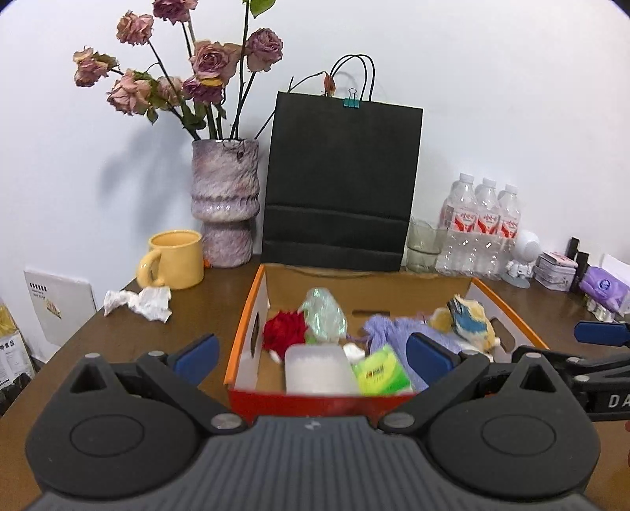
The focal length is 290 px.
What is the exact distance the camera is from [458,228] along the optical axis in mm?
562

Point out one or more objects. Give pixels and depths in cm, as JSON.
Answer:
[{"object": "green tissue pack", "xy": [382, 371], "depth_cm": 27.6}, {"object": "black paper bag", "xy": [338, 184], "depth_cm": 48.7}, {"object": "red flower", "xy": [281, 330], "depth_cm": 31.8}, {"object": "shiny green pouch", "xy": [325, 318], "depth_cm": 33.2}, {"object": "yellow mug", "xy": [173, 259], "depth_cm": 43.3}, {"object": "orange-rimmed cardboard box", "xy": [246, 322], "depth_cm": 27.1}]

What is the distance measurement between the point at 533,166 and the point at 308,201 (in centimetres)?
56.8

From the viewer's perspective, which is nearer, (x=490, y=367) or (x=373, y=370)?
(x=490, y=367)

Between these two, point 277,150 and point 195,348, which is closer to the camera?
point 195,348

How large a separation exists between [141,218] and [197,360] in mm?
660

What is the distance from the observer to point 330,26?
46.3cm

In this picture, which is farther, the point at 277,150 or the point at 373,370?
the point at 277,150

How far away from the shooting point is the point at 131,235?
65.4cm

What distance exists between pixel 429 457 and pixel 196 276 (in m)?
0.483

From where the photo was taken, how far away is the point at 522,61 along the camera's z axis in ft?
1.459

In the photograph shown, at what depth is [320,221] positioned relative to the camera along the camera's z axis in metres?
0.509

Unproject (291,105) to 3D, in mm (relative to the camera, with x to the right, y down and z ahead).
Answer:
(-37, -266, 444)

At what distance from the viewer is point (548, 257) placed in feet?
1.943

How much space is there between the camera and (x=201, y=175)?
47.5cm

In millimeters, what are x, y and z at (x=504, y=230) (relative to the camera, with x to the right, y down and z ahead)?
(428, -73, 558)

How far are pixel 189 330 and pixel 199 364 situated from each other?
0.273m

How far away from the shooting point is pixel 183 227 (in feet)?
2.105
